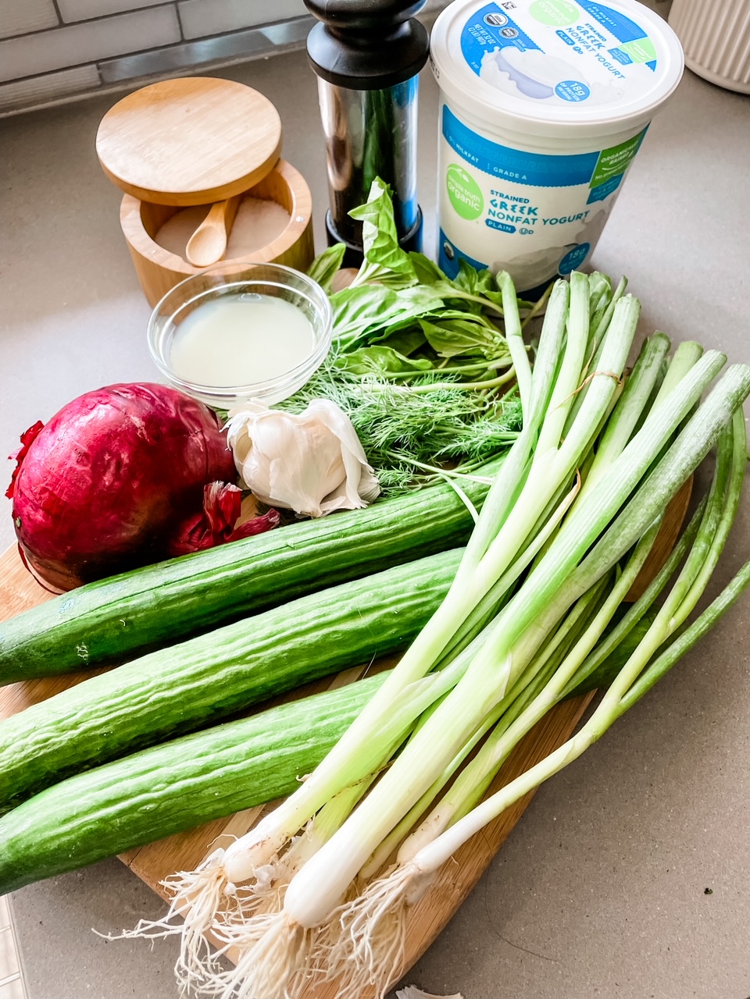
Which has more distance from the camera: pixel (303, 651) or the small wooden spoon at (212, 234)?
The small wooden spoon at (212, 234)
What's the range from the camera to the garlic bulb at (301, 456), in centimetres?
About 44.9 centimetres
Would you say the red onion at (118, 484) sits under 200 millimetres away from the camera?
No
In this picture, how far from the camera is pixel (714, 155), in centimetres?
About 64.3 centimetres
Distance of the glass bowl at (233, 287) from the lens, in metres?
About 0.511 metres
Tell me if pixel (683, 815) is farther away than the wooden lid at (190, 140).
No
